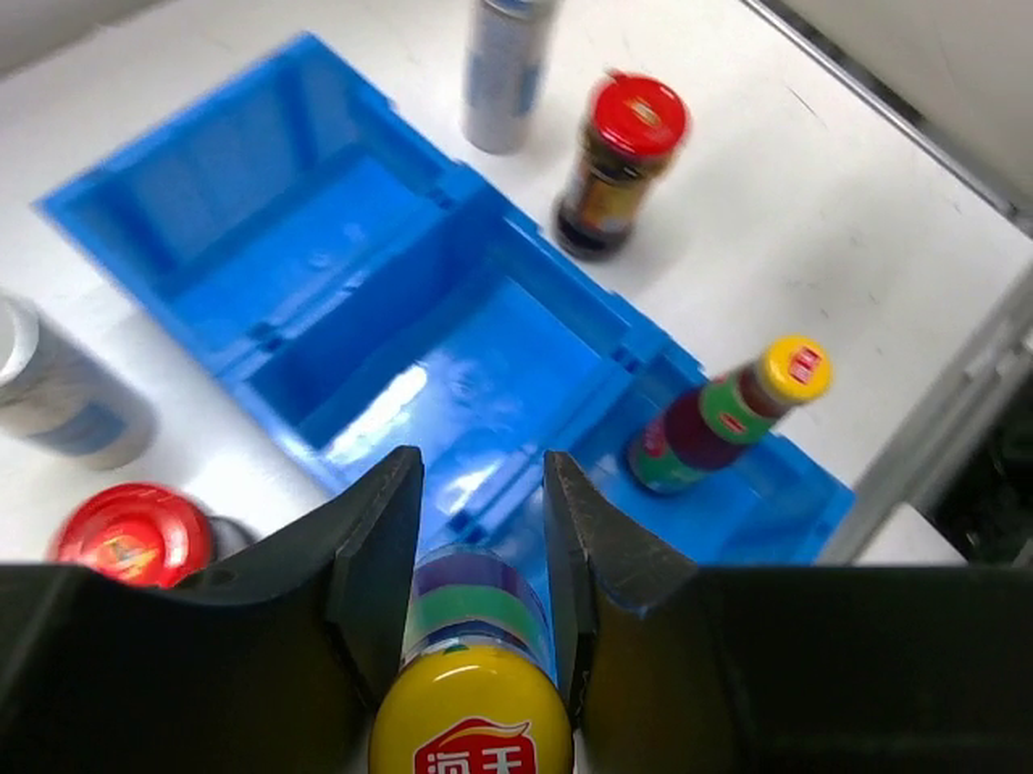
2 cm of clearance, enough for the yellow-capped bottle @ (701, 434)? no
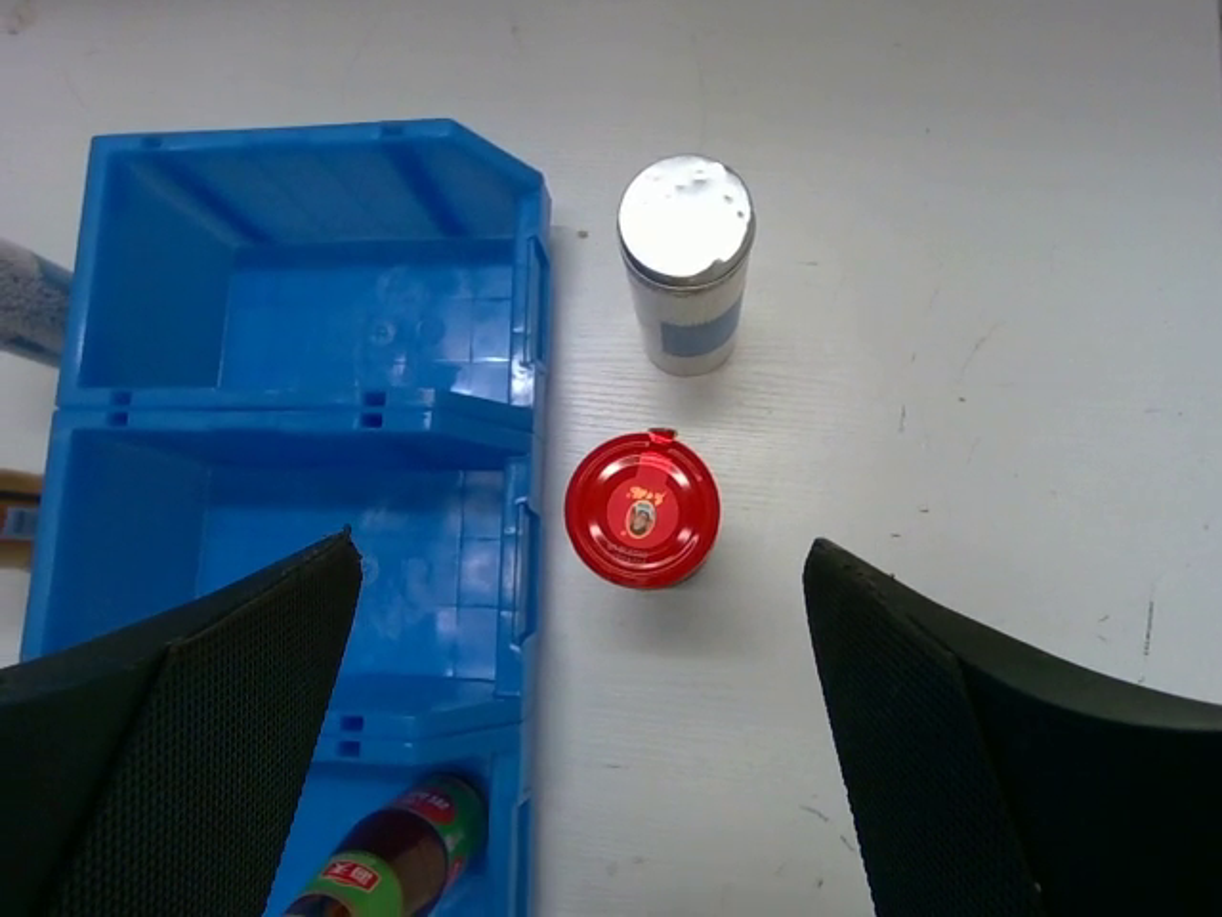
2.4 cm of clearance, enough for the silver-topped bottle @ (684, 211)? no
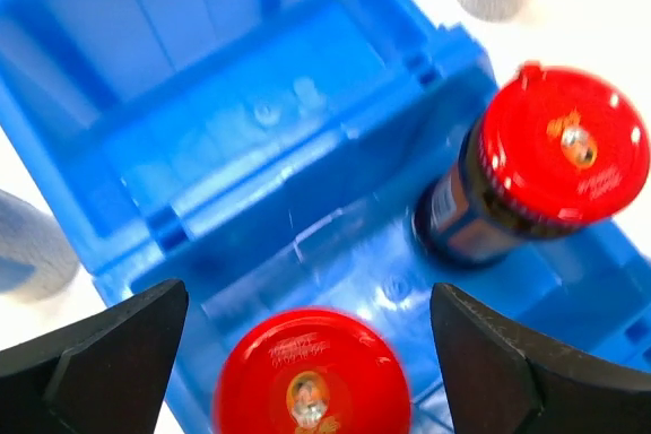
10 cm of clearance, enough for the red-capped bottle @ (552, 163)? yes
